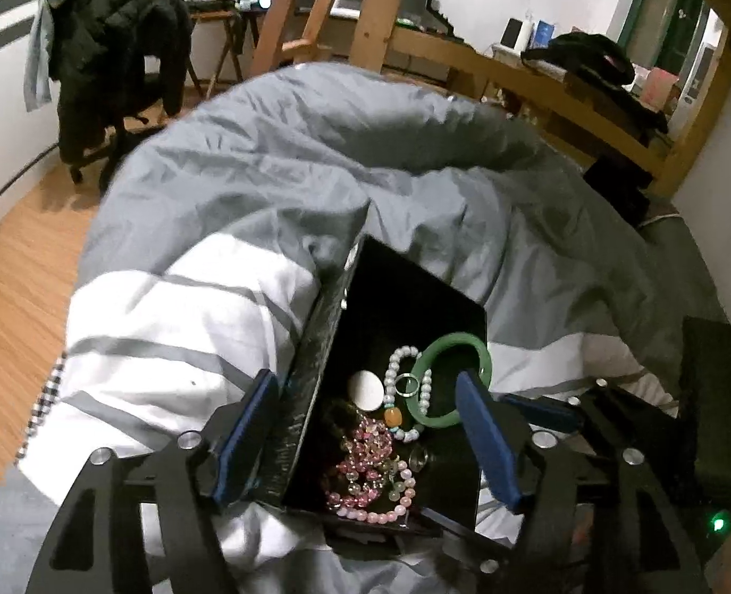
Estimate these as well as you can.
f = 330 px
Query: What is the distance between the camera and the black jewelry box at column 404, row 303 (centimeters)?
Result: I'd say 25.3 centimeters.
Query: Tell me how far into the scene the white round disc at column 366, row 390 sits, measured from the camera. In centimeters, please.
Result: Roughly 23.3 centimeters from the viewpoint.
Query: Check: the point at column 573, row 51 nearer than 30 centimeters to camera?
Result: no
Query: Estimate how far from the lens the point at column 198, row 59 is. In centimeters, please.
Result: It's roughly 158.2 centimeters from the lens.
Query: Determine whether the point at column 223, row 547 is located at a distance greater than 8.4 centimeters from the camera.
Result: yes
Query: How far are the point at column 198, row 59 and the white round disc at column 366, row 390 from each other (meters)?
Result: Just about 2.449 meters.
